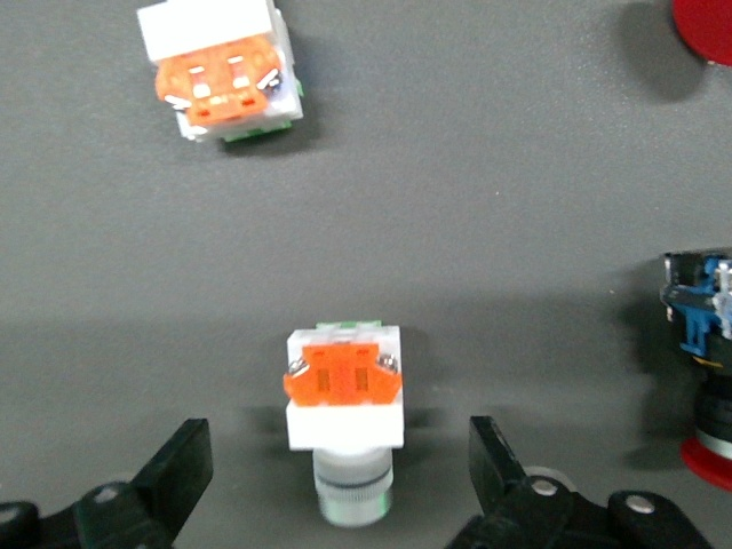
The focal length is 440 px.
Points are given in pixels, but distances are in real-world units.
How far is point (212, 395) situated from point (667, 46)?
202mm

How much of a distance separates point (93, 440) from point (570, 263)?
0.20m

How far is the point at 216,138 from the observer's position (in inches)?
6.12

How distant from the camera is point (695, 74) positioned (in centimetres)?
14.5

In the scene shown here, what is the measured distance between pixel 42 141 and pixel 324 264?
4.37 inches

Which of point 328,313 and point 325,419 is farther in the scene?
point 328,313

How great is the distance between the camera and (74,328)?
0.554 ft

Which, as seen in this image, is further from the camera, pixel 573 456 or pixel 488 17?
pixel 573 456

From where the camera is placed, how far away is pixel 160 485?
4.56 inches

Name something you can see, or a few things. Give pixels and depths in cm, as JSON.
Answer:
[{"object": "white-and-orange green button", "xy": [342, 418], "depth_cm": 14.0}]

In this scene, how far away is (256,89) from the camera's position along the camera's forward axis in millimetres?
126

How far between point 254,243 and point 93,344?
7.6 centimetres

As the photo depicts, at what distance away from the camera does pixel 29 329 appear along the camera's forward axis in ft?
0.56

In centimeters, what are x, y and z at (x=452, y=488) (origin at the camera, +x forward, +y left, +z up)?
(17.2, -3.2, -8.2)

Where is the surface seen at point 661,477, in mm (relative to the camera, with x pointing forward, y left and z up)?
(167, -111, -75)

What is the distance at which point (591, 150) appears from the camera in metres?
0.15

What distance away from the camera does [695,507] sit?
168mm
